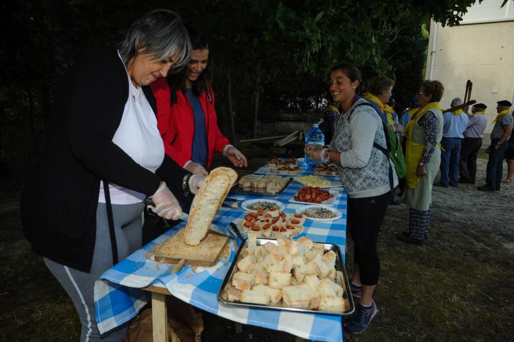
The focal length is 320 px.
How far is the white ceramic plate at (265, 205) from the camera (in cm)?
245.5
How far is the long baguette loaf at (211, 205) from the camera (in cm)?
156.2
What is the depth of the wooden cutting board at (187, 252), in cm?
151.9
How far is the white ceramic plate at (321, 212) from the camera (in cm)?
230.1
